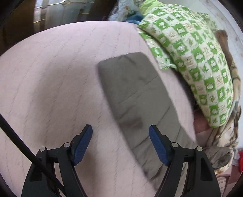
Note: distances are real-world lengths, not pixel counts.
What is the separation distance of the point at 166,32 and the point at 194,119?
30.8 centimetres

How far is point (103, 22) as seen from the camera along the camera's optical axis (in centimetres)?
16.4

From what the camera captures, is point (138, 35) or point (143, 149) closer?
point (143, 149)

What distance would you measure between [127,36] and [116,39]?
41 millimetres

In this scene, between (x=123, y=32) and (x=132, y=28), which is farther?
(x=132, y=28)

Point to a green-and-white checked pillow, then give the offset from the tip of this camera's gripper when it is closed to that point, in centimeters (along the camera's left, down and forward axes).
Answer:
(190, 50), offset (-20.8, -18.9, 6.1)

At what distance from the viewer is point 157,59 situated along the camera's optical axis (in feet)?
0.68

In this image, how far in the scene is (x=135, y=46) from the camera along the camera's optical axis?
0.18 metres

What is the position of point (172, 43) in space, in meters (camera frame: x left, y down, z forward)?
(-0.167, -0.188, 0.224)

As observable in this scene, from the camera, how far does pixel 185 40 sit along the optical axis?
18.5cm

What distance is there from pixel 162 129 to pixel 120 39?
193mm

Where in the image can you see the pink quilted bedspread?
[53,76]

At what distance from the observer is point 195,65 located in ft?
0.68

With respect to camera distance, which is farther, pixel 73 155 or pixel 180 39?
pixel 180 39

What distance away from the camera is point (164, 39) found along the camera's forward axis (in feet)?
0.77

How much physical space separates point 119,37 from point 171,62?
185 mm

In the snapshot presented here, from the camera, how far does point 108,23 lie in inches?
6.70

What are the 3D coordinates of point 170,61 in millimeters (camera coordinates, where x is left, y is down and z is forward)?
(-156, -127, 245)

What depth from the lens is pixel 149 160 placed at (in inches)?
4.50
